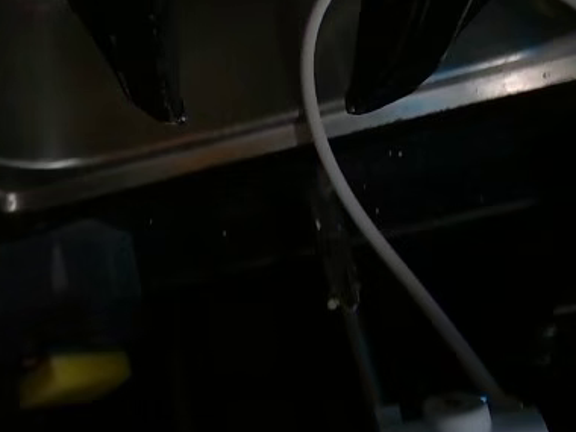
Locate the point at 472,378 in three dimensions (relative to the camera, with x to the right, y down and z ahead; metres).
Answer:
(0.105, 0.094, 0.365)

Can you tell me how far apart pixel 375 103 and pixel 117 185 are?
0.403m

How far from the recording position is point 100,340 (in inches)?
18.40

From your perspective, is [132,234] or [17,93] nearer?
[17,93]

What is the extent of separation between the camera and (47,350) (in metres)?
0.453

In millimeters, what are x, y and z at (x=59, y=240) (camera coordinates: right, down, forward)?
(-191, 21, 483)

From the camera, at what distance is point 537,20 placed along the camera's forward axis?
0.441 meters

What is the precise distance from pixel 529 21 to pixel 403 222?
185 mm

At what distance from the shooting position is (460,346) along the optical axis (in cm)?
38.0

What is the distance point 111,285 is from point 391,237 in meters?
0.243

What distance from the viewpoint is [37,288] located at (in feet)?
1.548

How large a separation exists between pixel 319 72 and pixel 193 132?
10.7 centimetres

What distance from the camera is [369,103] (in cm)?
9.9

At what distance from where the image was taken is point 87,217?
0.493 m

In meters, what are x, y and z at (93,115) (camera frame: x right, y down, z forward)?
(-0.155, -0.080, 0.459)

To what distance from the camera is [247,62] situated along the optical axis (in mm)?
465

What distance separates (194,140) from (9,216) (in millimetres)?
168

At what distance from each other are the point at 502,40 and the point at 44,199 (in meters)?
0.371

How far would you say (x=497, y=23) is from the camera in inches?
17.63
